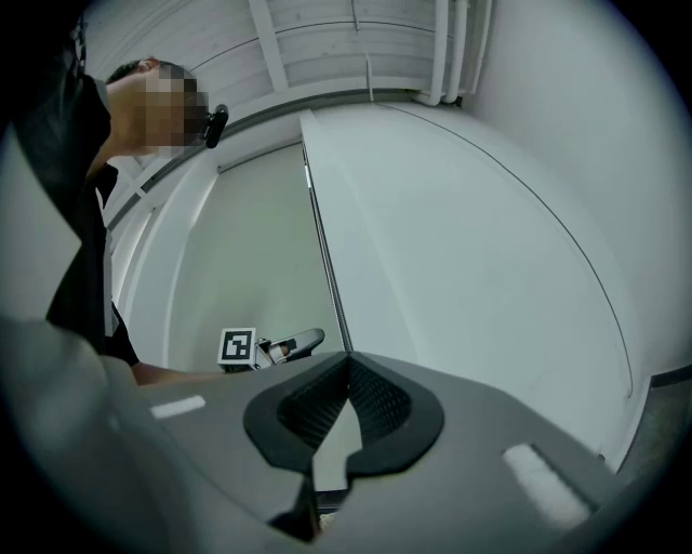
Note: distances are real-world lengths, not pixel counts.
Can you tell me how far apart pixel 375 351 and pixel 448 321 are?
0.427ft

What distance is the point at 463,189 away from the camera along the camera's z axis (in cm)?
37.1

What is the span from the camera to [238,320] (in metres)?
0.46

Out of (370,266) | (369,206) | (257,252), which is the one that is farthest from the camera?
(257,252)

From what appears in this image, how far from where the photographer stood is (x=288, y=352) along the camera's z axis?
0.25 m

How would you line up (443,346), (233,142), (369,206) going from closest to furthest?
(443,346), (369,206), (233,142)

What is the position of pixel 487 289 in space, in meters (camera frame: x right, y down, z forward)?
(0.258, 0.026, 0.258)

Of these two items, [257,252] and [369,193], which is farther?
[257,252]

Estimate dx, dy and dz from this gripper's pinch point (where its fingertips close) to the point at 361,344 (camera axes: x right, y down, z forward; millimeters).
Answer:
(23, 54, 135)

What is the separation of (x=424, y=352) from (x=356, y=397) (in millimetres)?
181

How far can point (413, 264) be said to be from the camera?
292 mm

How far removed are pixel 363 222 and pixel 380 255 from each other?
9.1 centimetres

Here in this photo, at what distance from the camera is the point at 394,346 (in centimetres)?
23.6

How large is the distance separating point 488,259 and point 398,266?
0.659 feet

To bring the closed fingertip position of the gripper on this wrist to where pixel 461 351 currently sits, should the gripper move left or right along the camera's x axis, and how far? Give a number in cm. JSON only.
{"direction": "right", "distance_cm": 18.5}

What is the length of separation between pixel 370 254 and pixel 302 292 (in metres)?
0.28

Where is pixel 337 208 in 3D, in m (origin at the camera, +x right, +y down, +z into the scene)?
(-0.032, -0.159, 0.367)

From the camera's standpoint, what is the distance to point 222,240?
2.019 ft

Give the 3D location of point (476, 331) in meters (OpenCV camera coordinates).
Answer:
(0.213, 0.095, 0.232)

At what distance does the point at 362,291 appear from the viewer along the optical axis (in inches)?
10.98

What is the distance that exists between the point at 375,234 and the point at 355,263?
80 mm

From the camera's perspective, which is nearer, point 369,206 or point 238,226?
point 369,206

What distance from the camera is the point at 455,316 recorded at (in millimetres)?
246

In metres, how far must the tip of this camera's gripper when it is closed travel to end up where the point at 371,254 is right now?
0.23

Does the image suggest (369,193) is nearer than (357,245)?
No

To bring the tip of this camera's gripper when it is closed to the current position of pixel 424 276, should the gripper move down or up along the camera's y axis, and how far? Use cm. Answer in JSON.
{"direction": "up", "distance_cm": 5.2}

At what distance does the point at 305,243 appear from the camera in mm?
566
